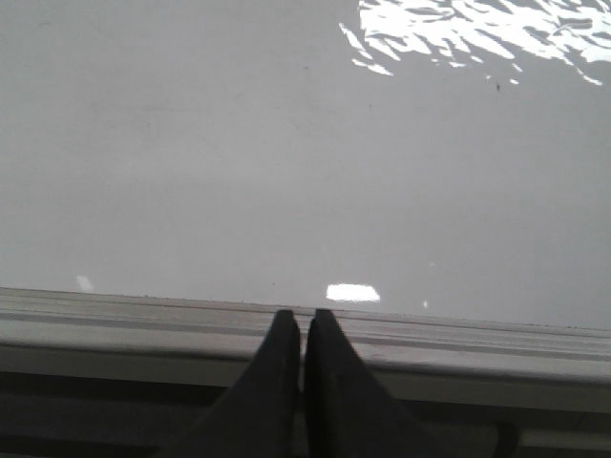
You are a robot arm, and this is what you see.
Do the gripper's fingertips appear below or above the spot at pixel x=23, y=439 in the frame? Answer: The gripper's fingertips appear above the spot at pixel x=23, y=439 in the frame.
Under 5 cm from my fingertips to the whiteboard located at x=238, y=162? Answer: no
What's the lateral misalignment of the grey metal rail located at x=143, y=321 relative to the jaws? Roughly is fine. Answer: Best guess: 6 cm to the left.
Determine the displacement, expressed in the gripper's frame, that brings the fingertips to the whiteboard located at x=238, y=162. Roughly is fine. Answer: The gripper should go 3 cm to the left, 2 cm up and 9 cm forward.
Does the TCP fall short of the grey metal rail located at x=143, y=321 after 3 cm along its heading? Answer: yes
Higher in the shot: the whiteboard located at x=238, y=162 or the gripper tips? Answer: The whiteboard located at x=238, y=162 is higher in the shot.
